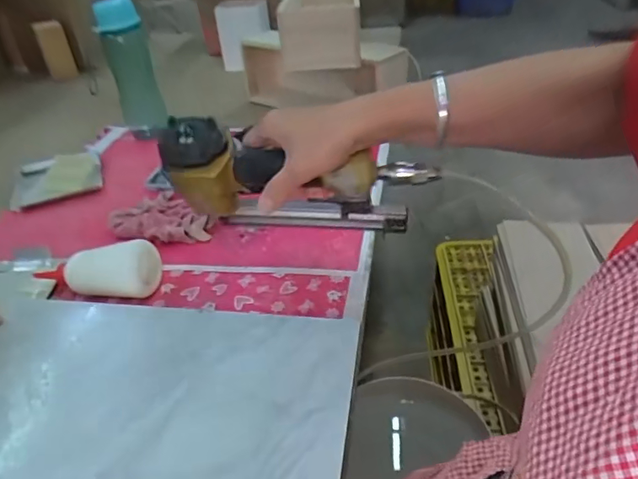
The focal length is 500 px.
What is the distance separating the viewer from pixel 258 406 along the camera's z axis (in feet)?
1.41

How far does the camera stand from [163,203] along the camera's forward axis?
0.71 m

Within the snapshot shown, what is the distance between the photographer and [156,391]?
0.45m

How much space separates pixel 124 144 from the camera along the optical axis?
3.132 feet

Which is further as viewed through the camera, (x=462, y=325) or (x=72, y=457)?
(x=462, y=325)

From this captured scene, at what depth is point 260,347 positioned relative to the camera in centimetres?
48.1

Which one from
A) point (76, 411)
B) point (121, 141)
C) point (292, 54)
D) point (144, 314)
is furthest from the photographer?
point (121, 141)

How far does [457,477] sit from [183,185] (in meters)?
0.34

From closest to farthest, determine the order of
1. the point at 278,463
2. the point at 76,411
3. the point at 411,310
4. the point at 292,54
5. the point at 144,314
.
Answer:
the point at 278,463, the point at 76,411, the point at 144,314, the point at 292,54, the point at 411,310

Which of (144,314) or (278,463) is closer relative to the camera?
(278,463)

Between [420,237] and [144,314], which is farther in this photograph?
[420,237]

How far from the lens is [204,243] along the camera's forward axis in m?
0.66

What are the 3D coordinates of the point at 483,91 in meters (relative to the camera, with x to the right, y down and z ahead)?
(0.131, -0.118, 0.394)

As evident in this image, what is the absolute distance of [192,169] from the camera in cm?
44.6

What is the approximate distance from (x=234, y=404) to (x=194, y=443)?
0.05 metres

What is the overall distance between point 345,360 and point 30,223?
572 millimetres

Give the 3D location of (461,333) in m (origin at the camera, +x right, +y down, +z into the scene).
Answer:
(0.288, 0.190, 1.001)

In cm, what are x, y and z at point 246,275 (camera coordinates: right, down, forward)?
(-8.6, 4.2, 58.8)

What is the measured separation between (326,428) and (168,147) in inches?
10.85

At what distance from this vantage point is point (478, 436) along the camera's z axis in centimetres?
81.8

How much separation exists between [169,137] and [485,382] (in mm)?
715

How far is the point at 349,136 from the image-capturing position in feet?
1.39

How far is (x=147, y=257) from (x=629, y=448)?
0.50 meters
